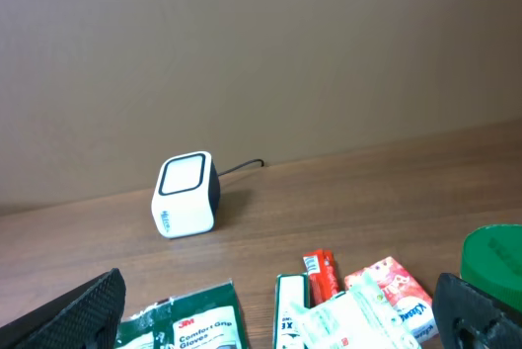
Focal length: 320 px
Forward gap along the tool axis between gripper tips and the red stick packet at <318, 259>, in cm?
Approximately 21.1 cm.
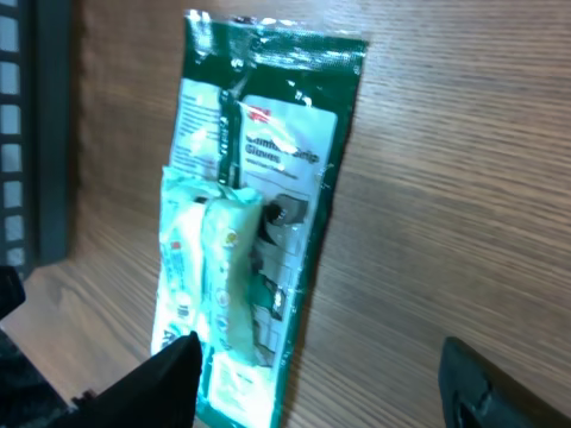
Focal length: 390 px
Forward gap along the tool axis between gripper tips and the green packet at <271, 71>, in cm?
Approximately 17.1 cm.
